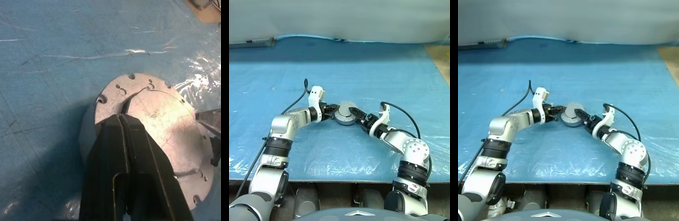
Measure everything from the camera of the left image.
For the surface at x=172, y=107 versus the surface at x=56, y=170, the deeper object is the surface at x=172, y=107.
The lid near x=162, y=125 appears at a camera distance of five inches.
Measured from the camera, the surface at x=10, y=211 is three inches away.
